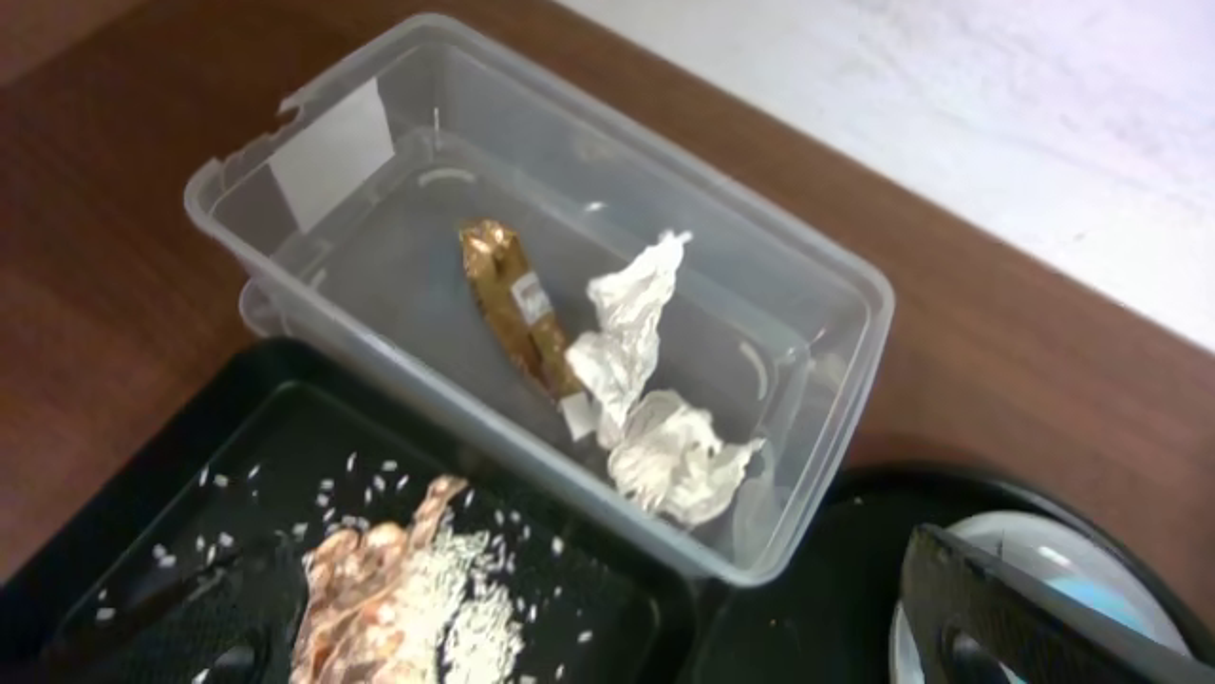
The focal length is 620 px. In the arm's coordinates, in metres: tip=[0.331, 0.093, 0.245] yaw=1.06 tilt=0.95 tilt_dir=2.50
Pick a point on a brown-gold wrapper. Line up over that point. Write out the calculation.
Brown-gold wrapper: pixel (517, 314)
Where the gripper would land: (519, 633)
Offset right in the image: about -0.014 m
Offset up in the image: about 0.174 m
Image right, in the arm's axes = (cos(yaw), sin(yaw)) = (cos(1.06), sin(1.06)) = (0.489, 0.872)
Image up, in the arm's axes = (-sin(yaw), cos(yaw)) = (-0.872, 0.489)
Move = offset right * image right + offset up * image up = -0.014 * (0.489, 0.872) + 0.174 * (-0.872, 0.489) = (-0.159, 0.073) m
Target = tip + move = (0.331, 0.093) + (-0.159, 0.073) = (0.172, 0.166) m
Distance to move = sqrt((-0.159)^2 + 0.073^2) = 0.175 m
Lined up before the move (within 0.02 m)? 0.175 >= 0.02, so no
